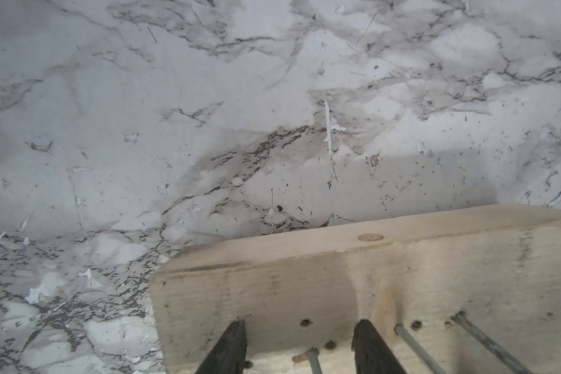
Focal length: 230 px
> The wooden board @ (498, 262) right of the gripper?
a) Yes
b) No
a
> How much more must the gripper move forward for its fingers to be level with the wooden board?
17 millimetres
